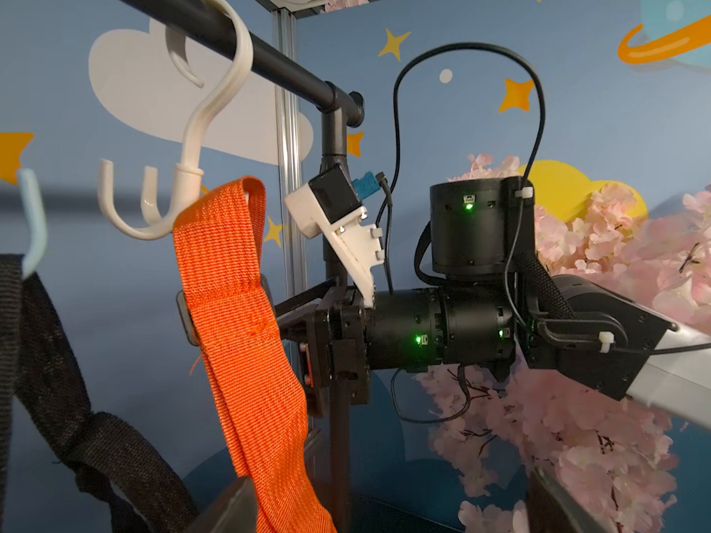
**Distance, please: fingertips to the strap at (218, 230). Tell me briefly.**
The distance from the fingertips to the strap at (218, 230) is 12.7 centimetres.

